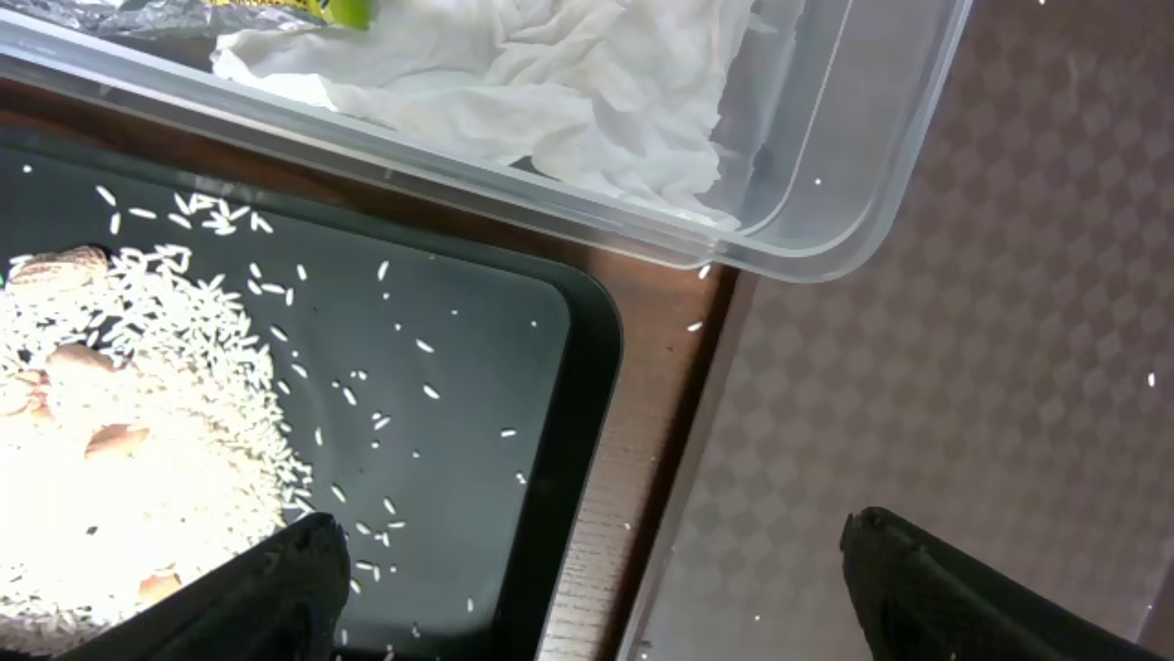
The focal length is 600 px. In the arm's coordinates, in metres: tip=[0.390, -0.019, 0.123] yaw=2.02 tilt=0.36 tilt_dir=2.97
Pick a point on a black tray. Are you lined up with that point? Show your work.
Black tray: at (516, 318)
Going straight down, the gripper lands at: (514, 365)
Gap right in the picture ≈ 0.002 m
Gap up in the picture ≈ 0.018 m
Picture right, in the arm's axes = (cos(yaw), sin(yaw)) = (cos(2.02), sin(2.02)) = (-0.434, 0.901)
Picture up, in the arm's axes = (-sin(yaw), cos(yaw)) = (-0.901, -0.434)
Move = gap right * picture right + gap up * picture up = 0.002 * (-0.434, 0.901) + 0.018 * (-0.901, -0.434) = (-0.017, -0.006) m
New position = tip + move = (0.390, -0.019) + (-0.017, -0.006) = (0.373, -0.025) m
Distance to move = sqrt((-0.017)^2 + (-0.006)^2) = 0.018 m
Lined up (within 0.02 m)? 0.018 < 0.02, so yes
